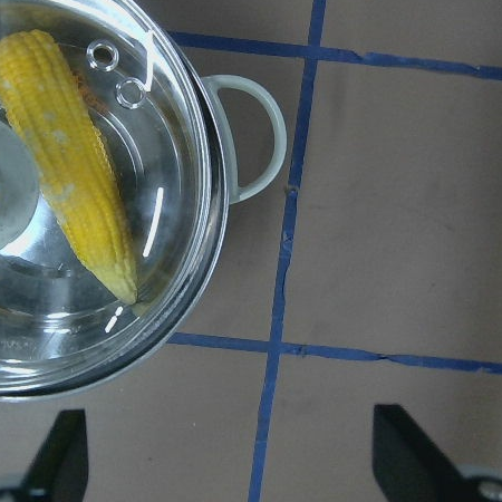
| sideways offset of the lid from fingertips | left by 89mm |
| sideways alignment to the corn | left by 103mm |
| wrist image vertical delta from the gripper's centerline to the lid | up by 64mm |
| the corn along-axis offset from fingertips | 160mm |
